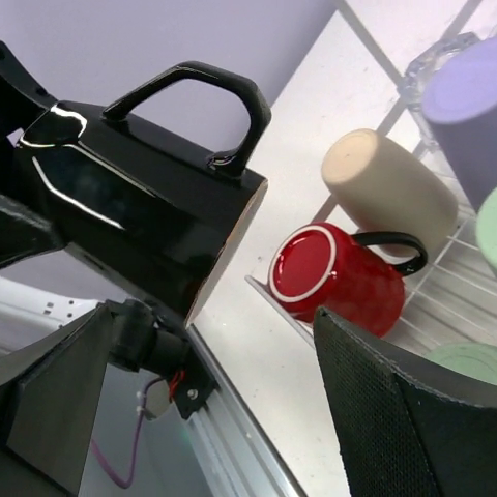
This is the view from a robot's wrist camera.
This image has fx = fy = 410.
If the photo were flipped upside down, which of the red cup at (341, 278) or the lavender cup at (486, 104) would end up nearer the top edge?
[A] the red cup [B] the lavender cup
A
If x increases rightward in the image, is the image x of the lavender cup at (486, 104) minus the image x of the tan cup at (387, 191) positive or negative?
[A] negative [B] positive
B
Adding atmospheric haze in post, where far objects fade toward gray, which of the tan cup at (387, 191) or the black cup at (135, 207) would fade more toward gray?
[A] the black cup [B] the tan cup
B
If the box drawn around the red cup at (341, 278) is expanded until it covers the lavender cup at (486, 104) too, which vertical edge of the box stays where it was, the left or right one?
[A] right [B] left
B
If this camera image were flipped horizontally once, which side of the red cup at (341, 278) would the black cup at (135, 207) be on: left or right?
[A] left [B] right
B
Starting at the middle of the photo, does the path to the black cup at (135, 207) head away from or towards the left border?
[A] away from [B] towards
B
